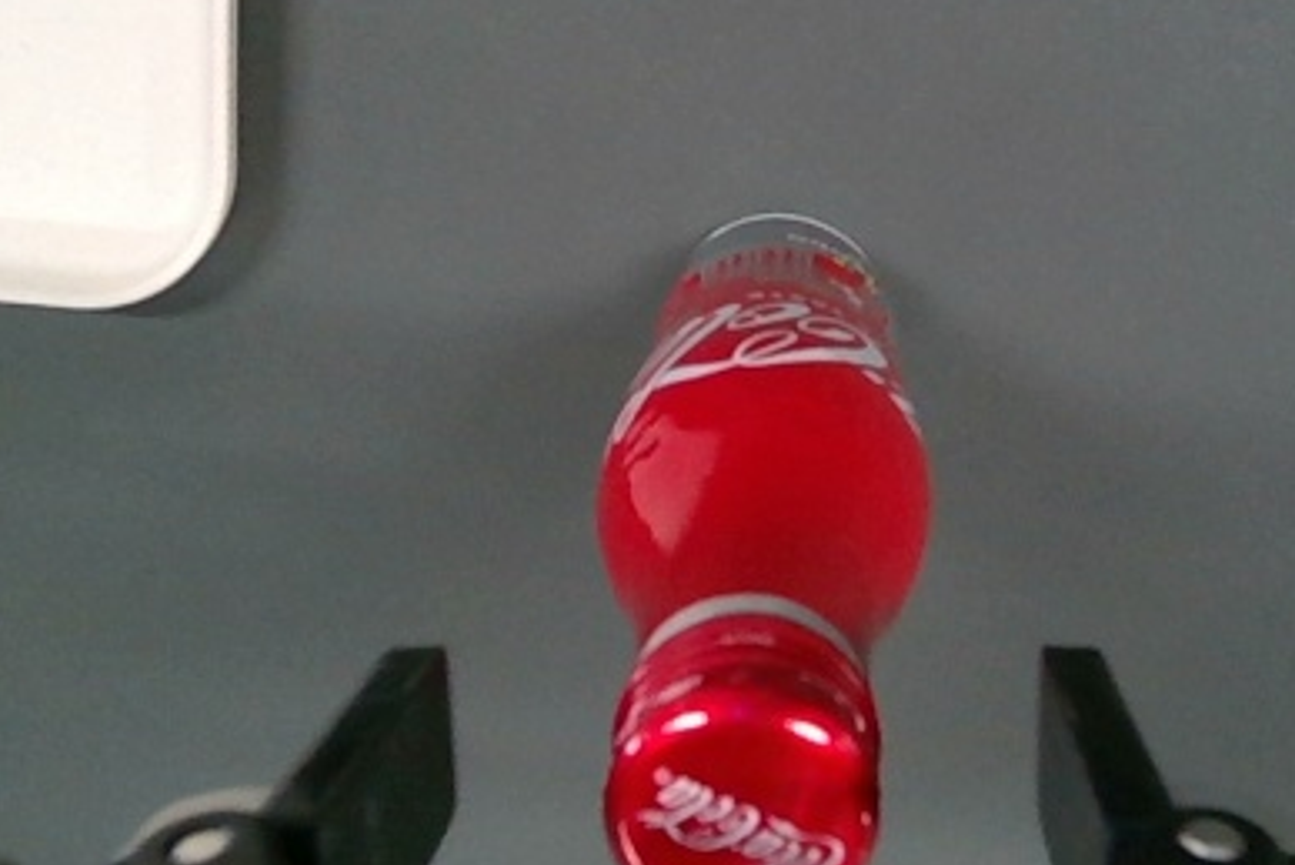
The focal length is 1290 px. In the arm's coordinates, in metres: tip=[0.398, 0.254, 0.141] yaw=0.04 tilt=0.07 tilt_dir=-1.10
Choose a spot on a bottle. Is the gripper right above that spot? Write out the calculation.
Bottle: pixel (755, 512)
Spot straight below the gripper: (729, 694)
Error right in the picture ≈ 0.004 m
Error up in the picture ≈ 0.018 m
Picture right, in the arm's axes = (cos(yaw), sin(yaw)) = (cos(0.04), sin(0.04)) = (0.999, 0.040)
Picture up, in the arm's axes = (-sin(yaw), cos(yaw)) = (-0.040, 0.999)
Move = error right × picture right + error up × picture up = 0.004 × (0.999, 0.040) + 0.018 × (-0.040, 0.999) = (0.003, 0.018) m
Target = tip + move = (0.398, 0.254) + (0.003, 0.018) = (0.401, 0.272) m
Distance to move = √(0.003² + 0.018²) = 0.018 m
Lined up (within 0.02 m)? 0.018 < 0.02, so yes
